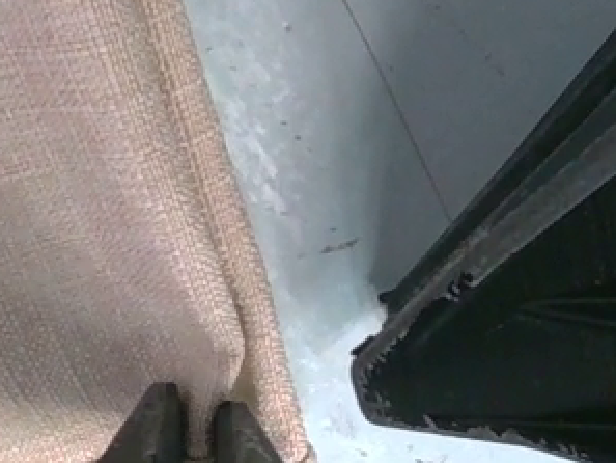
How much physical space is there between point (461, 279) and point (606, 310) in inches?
0.72

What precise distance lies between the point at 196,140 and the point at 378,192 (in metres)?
0.034

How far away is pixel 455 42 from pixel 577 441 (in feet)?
0.205

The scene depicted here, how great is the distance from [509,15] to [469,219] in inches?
1.25

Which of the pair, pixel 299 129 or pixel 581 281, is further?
pixel 299 129

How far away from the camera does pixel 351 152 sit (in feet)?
0.478

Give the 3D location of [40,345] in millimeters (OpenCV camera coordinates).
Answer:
(-43, 18, 139)

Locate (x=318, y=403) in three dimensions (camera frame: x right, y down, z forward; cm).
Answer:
(0.2, 3.2, 16.5)

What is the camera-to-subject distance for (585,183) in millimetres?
105

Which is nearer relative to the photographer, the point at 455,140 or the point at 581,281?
the point at 581,281

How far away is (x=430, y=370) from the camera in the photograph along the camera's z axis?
134 millimetres

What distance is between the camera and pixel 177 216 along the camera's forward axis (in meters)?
0.136

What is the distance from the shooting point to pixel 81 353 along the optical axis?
0.141 m

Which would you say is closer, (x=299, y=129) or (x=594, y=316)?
(x=594, y=316)

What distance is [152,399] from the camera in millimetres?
138

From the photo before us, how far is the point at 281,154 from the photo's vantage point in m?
0.141

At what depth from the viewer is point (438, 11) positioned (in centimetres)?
14.1

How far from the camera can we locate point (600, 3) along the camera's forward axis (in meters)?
0.149

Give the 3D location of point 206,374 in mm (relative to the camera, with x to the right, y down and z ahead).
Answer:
(-18, 25, 151)

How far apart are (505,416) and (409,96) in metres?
0.051

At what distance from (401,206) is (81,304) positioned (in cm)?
5.5
